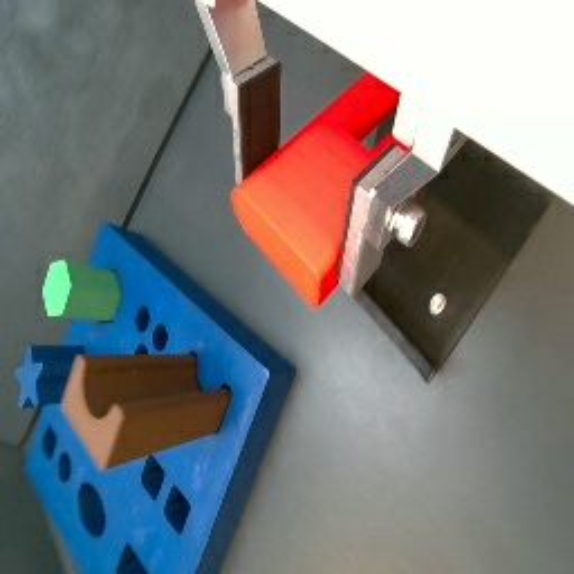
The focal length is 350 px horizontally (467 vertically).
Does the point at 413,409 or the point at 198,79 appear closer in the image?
the point at 413,409

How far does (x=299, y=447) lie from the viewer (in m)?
0.298

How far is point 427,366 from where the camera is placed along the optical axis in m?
0.193

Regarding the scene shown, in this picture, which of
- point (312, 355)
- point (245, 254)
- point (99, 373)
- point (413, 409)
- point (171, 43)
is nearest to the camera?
point (99, 373)

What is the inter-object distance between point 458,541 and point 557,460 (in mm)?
74

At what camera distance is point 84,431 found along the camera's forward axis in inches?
7.82

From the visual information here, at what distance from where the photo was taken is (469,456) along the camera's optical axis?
9.52 inches

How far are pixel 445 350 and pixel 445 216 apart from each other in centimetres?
7.3

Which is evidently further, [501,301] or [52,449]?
[52,449]

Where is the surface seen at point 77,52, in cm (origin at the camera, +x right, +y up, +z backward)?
(-20.5, 17.9, -35.1)

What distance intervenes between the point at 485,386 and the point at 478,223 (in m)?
0.085

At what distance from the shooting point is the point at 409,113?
0.103m

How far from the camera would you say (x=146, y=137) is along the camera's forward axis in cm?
38.8

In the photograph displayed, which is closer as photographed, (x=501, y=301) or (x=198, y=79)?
(x=501, y=301)

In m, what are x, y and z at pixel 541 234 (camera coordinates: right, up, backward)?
(0.176, 0.028, -0.234)

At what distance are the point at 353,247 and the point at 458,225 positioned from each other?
0.164m

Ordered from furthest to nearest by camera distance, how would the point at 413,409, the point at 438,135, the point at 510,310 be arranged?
the point at 413,409 > the point at 510,310 > the point at 438,135

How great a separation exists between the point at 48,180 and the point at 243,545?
0.350 meters

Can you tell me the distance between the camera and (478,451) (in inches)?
9.43

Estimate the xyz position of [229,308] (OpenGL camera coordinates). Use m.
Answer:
(-0.049, -0.014, -0.342)

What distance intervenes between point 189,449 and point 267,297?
0.119m

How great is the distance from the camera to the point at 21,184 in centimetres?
37.7

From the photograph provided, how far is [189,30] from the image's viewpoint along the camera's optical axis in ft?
1.197
